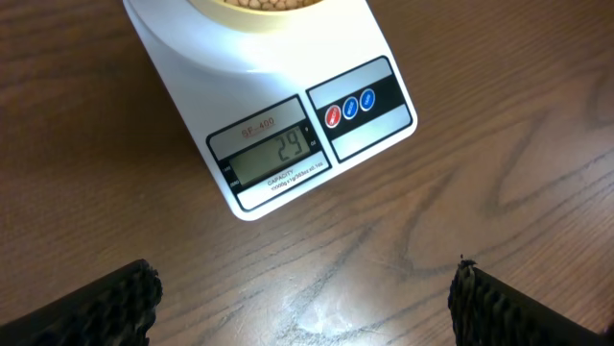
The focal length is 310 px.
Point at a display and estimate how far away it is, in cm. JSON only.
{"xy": [273, 154], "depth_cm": 20.6}
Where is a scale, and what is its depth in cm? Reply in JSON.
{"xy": [289, 92], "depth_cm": 20.7}
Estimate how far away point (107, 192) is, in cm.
20.0
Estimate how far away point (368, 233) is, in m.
0.237
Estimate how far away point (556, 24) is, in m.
0.290
